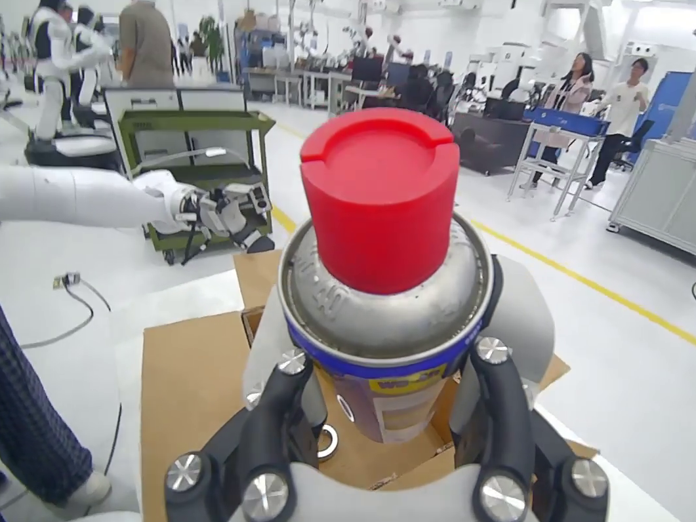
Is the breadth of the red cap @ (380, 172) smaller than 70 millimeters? Yes.
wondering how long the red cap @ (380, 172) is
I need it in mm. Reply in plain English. 45 millimeters, roughly.
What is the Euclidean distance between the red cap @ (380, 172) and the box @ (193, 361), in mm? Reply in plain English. My estimate is 412 millimeters.
